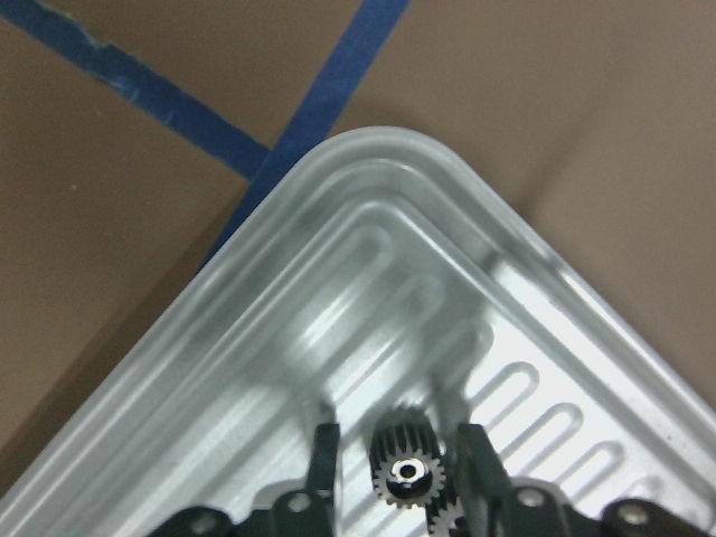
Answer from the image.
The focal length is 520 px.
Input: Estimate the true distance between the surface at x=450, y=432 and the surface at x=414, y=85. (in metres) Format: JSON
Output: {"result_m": 0.101}
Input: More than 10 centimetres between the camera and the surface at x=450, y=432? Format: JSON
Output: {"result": true}
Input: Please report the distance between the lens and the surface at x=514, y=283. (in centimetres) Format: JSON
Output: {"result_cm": 14.8}
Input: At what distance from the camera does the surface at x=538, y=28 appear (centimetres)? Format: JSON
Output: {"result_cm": 13.3}
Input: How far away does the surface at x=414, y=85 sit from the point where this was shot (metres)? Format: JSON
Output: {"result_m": 0.135}
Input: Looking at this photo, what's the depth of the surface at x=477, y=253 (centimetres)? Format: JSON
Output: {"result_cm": 14.5}
